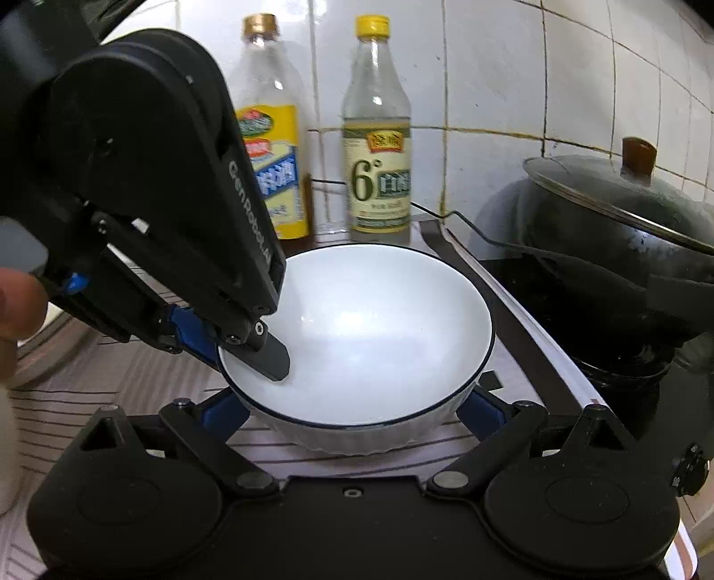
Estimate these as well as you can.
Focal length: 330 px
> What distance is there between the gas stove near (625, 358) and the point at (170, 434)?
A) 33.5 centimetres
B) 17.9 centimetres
A
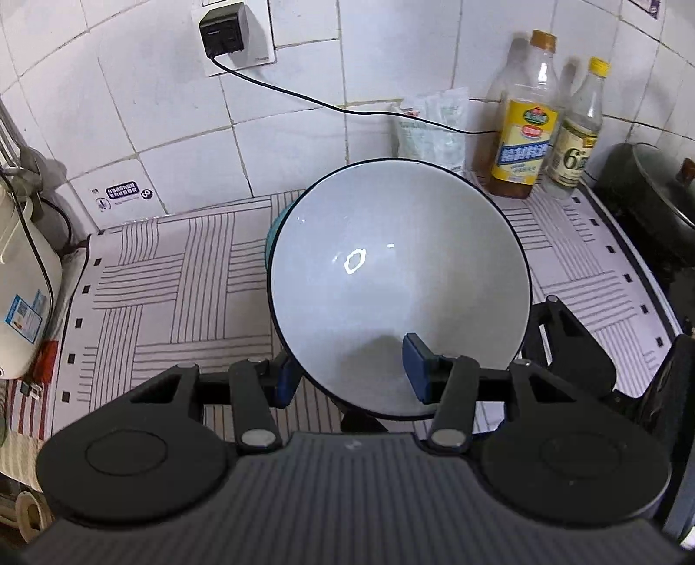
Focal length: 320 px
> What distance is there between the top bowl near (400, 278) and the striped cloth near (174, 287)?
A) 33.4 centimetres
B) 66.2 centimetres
A
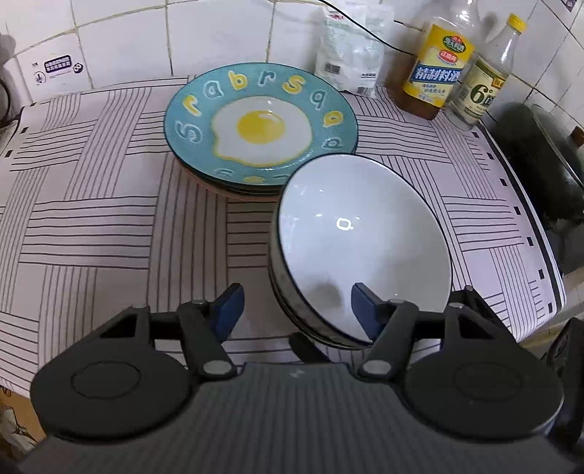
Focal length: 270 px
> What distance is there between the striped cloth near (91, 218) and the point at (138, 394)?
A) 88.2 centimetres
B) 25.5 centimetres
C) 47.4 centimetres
B
